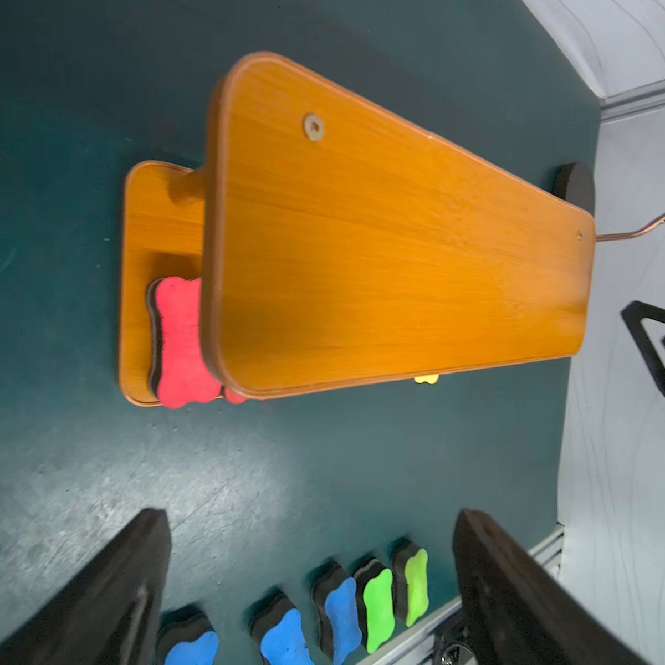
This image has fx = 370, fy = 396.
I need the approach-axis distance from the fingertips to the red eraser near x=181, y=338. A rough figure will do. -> 12 cm.
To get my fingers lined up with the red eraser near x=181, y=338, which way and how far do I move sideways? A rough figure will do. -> Left: 7 cm.
